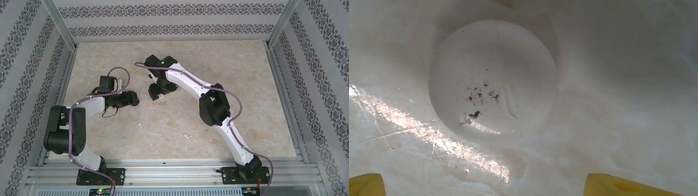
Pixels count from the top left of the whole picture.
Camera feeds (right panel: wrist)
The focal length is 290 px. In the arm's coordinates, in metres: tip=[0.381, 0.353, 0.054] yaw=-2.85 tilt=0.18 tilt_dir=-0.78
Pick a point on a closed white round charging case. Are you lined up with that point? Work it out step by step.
Closed white round charging case: at (493, 80)
Where the gripper would land: (491, 131)
Error right in the picture ≈ 0.001 m
Error up in the picture ≈ 0.032 m
Picture right, in the arm's axes = (cos(yaw), sin(yaw)) = (cos(-2.85), sin(-2.85)) = (-0.958, -0.287)
Picture up, in the arm's axes = (-sin(yaw), cos(yaw)) = (0.287, -0.958)
Move = error right · picture right + error up · picture up = 0.001 · (-0.958, -0.287) + 0.032 · (0.287, -0.958) = (0.008, -0.031) m
Goal = tip + move = (0.381, 0.353) + (0.008, -0.031) = (0.389, 0.322) m
Distance to move = √(0.008² + (-0.031)²) = 0.032 m
Lined up (within 0.02 m)? 0.032 ≥ 0.02, so no
